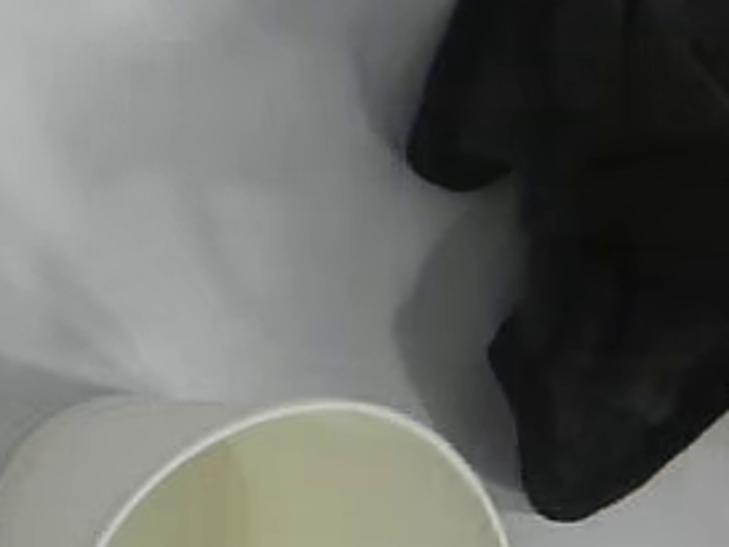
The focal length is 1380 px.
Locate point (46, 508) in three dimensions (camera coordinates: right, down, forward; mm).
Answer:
(-46, 34, 198)

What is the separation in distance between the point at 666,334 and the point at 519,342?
32 millimetres

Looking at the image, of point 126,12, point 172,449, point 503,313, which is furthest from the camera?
point 503,313

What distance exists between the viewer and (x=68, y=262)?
245 mm

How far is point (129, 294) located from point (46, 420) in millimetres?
27

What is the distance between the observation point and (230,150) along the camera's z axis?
260 millimetres

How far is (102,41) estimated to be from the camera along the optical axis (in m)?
0.246

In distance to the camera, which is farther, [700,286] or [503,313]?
[503,313]

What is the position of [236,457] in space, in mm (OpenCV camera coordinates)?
(-24, 34, 252)

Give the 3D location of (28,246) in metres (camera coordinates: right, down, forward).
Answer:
(-0.059, -0.005, 0.241)

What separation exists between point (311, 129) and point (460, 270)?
45 millimetres

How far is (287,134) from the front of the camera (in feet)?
0.871

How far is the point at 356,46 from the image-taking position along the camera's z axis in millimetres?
272

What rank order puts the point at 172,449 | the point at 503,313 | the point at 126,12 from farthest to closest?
the point at 503,313 → the point at 126,12 → the point at 172,449

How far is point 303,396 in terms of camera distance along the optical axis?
27.0cm

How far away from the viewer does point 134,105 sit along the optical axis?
250mm

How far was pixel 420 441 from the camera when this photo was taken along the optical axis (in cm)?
19.4

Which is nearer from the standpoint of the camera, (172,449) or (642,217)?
(172,449)

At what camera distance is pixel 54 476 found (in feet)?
0.678

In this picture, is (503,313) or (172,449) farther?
(503,313)

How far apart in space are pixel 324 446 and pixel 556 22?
104 mm

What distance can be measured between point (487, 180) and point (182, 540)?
0.097 metres

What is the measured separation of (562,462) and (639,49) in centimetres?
8.5
